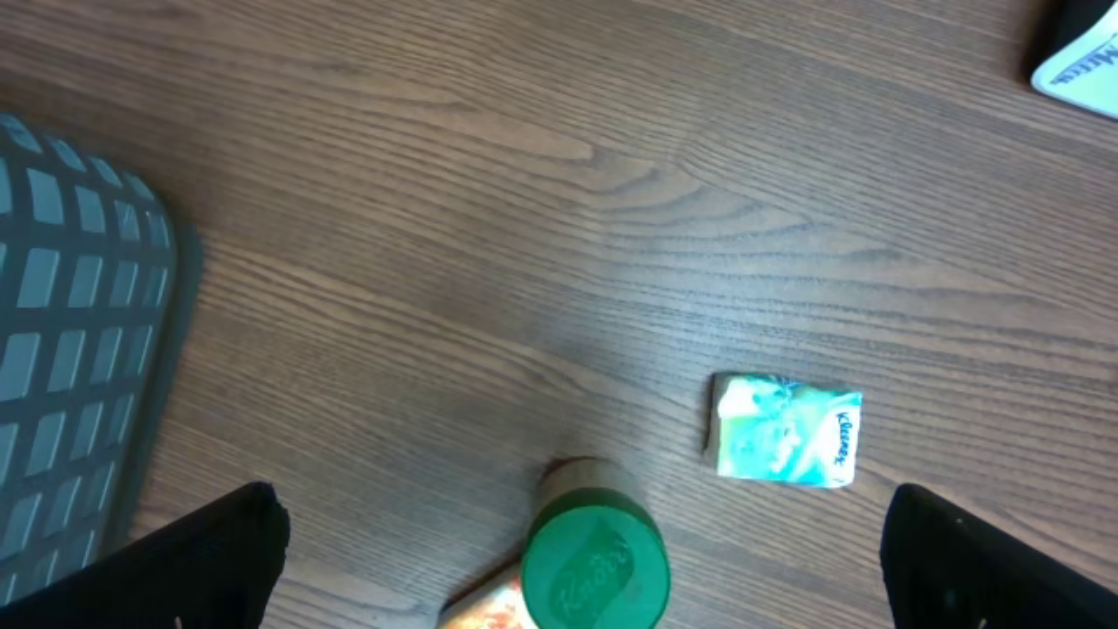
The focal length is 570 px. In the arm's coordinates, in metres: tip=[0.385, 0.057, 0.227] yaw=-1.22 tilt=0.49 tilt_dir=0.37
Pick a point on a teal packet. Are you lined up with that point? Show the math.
Teal packet: at (786, 421)
Where the gripper would land: (563, 387)
Offset right in the picture ≈ 0.117 m
Offset up in the picture ≈ -0.015 m
Picture right, in the arm's axes = (cos(yaw), sin(yaw)) = (cos(-1.22), sin(-1.22)) = (0.344, -0.939)
Picture up, in the arm's axes = (-sin(yaw), cos(yaw)) = (0.939, 0.344)
Move = offset right · picture right + offset up · picture up = 0.117 · (0.344, -0.939) + (-0.015) · (0.939, 0.344) = (0.026, -0.115) m
Goal = tip + move = (0.385, 0.057) + (0.026, -0.115) = (0.411, -0.058) m
Distance to move = √(0.026² + (-0.115)²) = 0.118 m
Lined up (within 0.02 m)? 0.118 ≥ 0.02, so no
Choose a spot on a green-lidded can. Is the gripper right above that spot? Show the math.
Green-lidded can: at (596, 570)
Where the gripper would land: (563, 387)
Offset right in the picture ≈ 0.015 m
Offset up in the picture ≈ -0.069 m
Picture right, in the arm's axes = (cos(yaw), sin(yaw)) = (cos(-1.22), sin(-1.22)) = (0.344, -0.939)
Picture up, in the arm's axes = (-sin(yaw), cos(yaw)) = (0.939, 0.344)
Move = offset right · picture right + offset up · picture up = 0.015 · (0.344, -0.939) + (-0.069) · (0.939, 0.344) = (-0.060, -0.038) m
Goal = tip + move = (0.385, 0.057) + (-0.060, -0.038) = (0.325, 0.019) m
Distance to move = √((-0.060)² + (-0.038)²) = 0.071 m
Lined up (within 0.02 m)? 0.071 ≥ 0.02, so no
